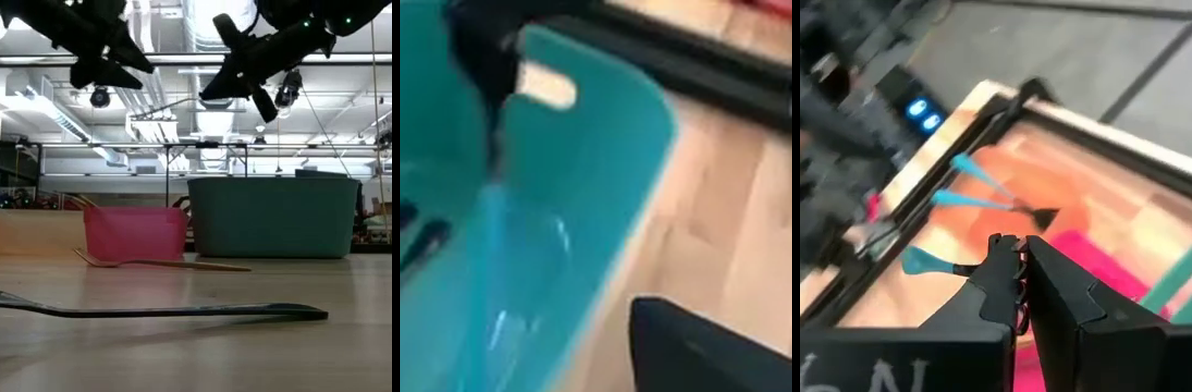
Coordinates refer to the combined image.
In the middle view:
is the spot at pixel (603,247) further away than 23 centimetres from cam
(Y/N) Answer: Y.
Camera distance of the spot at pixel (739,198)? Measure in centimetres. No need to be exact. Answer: 61 centimetres.
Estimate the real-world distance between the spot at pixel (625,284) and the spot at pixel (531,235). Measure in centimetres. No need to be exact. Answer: 6 centimetres.
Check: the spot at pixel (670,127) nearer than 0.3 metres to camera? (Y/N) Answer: N.
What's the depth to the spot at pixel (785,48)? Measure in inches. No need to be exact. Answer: 30 inches.
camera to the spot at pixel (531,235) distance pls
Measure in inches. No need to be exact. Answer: 20 inches.
